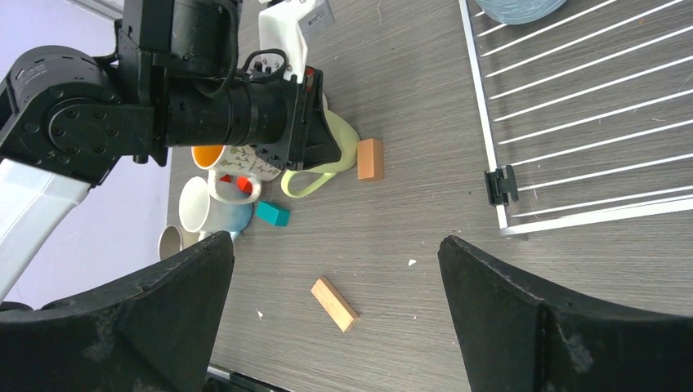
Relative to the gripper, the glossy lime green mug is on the right.
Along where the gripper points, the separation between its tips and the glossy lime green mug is 0.259 m.
